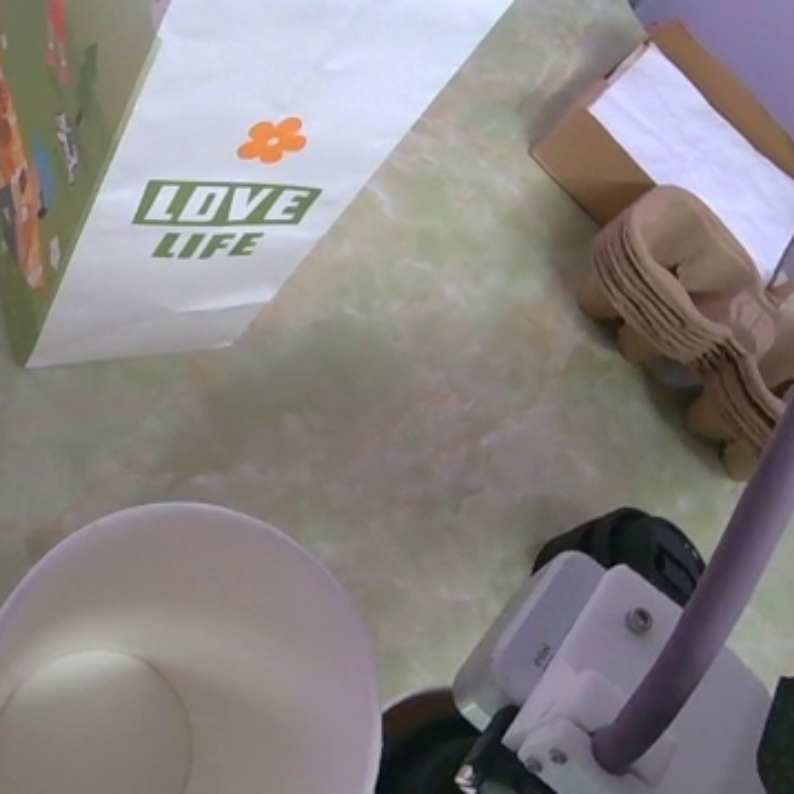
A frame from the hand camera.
Question: The bag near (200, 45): still ahead of the fingertips after they advance 82 mm in the direction they face? (Y/N)
Answer: Y.

Question: Could you tell me how far to the left or right the bag is from the fingers? Use a full sentence.
Answer: The left/right displacement of the bag relative to the tool tip is 43 mm left.

Question: Before grasping, in my camera's picture, do I need to go up or down to point straight at the bag? Use a full sentence.
Answer: Judging by the wrist camera, the tool tip reaches alignment with the bag by moving up.

